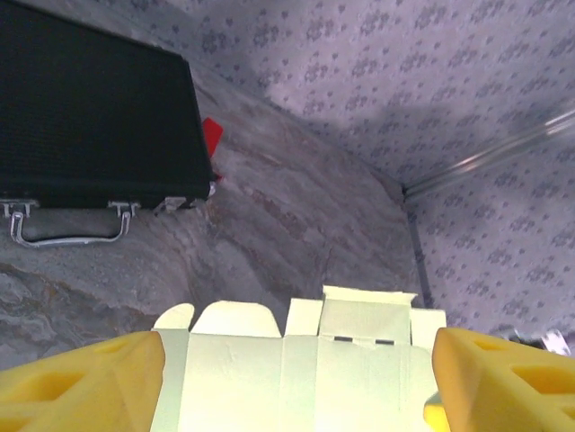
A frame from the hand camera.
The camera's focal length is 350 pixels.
(1) Relative to the camera, is the spot at [98, 35] farther off than the spot at [561, 294]?
Solution: no
(2) What distance separates the spot at [358, 352] from the camera (cm)? Reply in plain English.
Solution: The z-distance from the camera to the spot at [358, 352] is 38.3 cm.
(3) Range to the spot at [91, 320] (cm)? Reply in plain English.
Solution: The distance from the camera to the spot at [91, 320] is 34.6 cm.
(4) Tell me the distance from the camera to the spot at [416, 268]. Use cm. Reply in plain English.
Solution: Along the camera's viewing axis, the spot at [416, 268] is 85.3 cm out.
(5) Find the depth of the spot at [87, 318]. Use cm. Reply in plain English.
Solution: The distance from the camera to the spot at [87, 318] is 34.5 cm.
(6) What's the straight distance from the spot at [416, 268] over to the spot at [87, 318] (cm)? Reply in plain English.
Solution: The distance separating the spot at [416, 268] and the spot at [87, 318] is roughly 71.6 cm.
